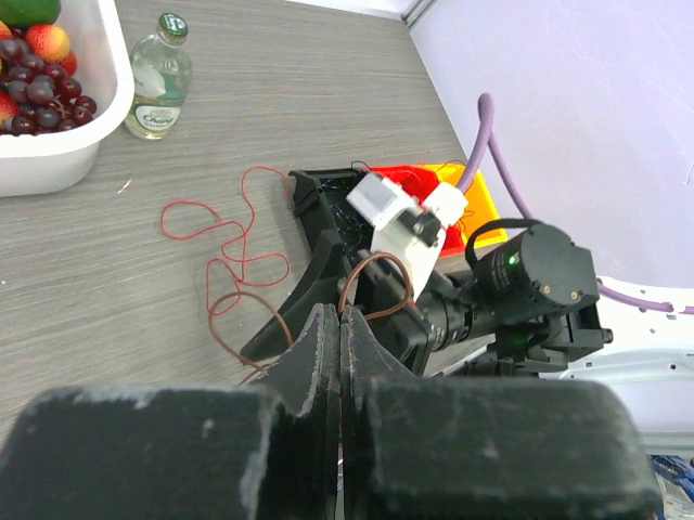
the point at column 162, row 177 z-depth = 528 mm.
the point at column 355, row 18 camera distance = 848 mm.
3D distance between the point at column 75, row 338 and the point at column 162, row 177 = 215 mm.
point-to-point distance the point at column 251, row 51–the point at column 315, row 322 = 670 mm.
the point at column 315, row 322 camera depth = 122 mm.
